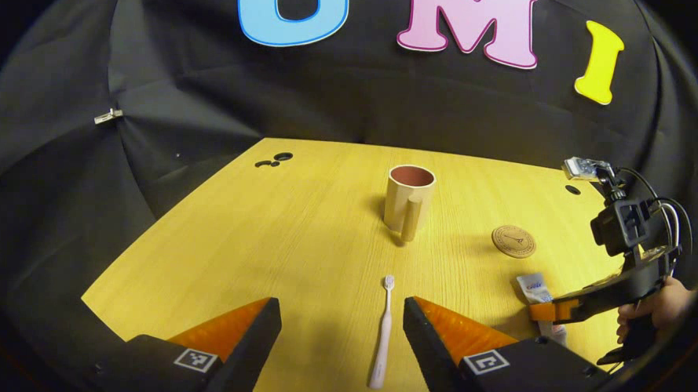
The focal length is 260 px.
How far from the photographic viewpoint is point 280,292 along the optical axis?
306mm

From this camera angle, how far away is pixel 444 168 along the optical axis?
0.64m

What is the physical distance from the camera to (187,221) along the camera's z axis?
16.52 inches

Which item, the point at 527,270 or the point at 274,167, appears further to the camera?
the point at 274,167

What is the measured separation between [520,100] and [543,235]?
1.417 ft

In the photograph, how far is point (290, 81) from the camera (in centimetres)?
62.8

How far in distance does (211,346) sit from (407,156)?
692 millimetres

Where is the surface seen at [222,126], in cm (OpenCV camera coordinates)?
(-40.2, -24.9, 70.0)

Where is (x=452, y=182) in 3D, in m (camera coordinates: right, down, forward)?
(0.251, -0.037, 0.573)

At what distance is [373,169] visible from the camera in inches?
24.64

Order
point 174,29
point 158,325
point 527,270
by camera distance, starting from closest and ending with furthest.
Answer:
point 158,325
point 527,270
point 174,29

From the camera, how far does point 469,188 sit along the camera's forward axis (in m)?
0.55

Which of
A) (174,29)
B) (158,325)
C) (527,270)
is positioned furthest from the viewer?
(174,29)

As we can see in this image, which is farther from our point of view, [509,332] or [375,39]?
[375,39]

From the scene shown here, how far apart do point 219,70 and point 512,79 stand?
83.9 centimetres

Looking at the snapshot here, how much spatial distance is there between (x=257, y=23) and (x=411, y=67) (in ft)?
1.45

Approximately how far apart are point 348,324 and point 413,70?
649 millimetres

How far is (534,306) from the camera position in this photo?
24.4 cm

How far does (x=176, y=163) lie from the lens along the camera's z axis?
0.65 meters

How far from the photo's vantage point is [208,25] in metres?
0.47

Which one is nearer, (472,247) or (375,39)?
(472,247)

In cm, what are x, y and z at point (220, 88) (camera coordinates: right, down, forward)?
(-39.1, -37.0, 62.6)

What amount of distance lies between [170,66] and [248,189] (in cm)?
53.5
